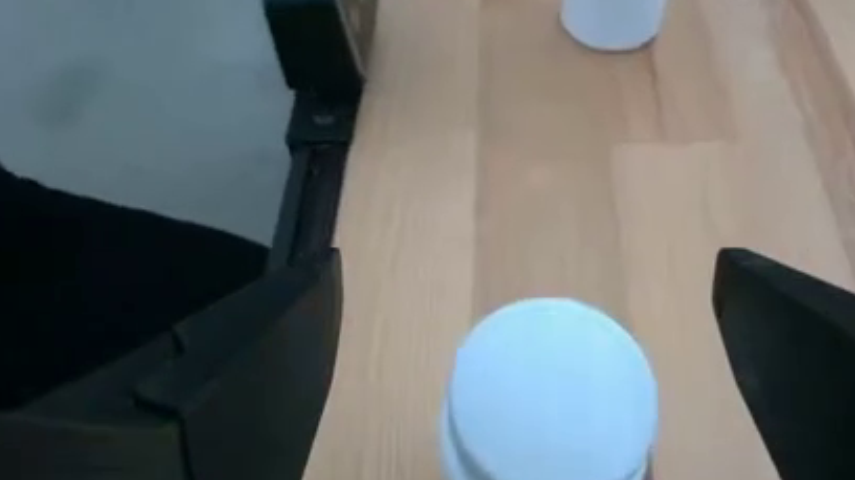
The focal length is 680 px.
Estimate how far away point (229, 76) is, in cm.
144.2
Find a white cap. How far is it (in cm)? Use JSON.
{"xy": [550, 422], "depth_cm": 11.6}
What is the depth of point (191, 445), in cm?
6.0
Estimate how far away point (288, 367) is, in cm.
8.2
